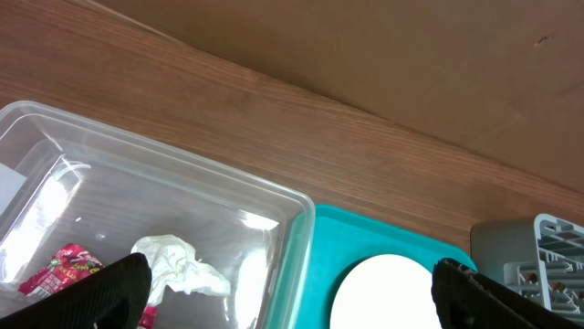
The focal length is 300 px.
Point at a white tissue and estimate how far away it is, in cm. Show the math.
Location: (179, 272)
Opposite edges: (176, 237), (184, 292)
Size in pixels = sqrt((184 - 176)^2 + (292 - 237)^2) = 56 px
Real size ≈ 5.9 cm
Distance from the camera = focal length * real size / size in pixels = 300 * 5.9 / 56 = 31.6 cm
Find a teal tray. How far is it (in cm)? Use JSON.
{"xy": [353, 238], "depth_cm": 43.0}
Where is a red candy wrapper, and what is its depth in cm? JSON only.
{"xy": [74, 264], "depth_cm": 30.4}
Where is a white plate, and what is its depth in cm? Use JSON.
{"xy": [384, 293], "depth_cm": 41.2}
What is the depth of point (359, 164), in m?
0.486
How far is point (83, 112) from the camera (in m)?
0.397
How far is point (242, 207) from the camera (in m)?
0.395
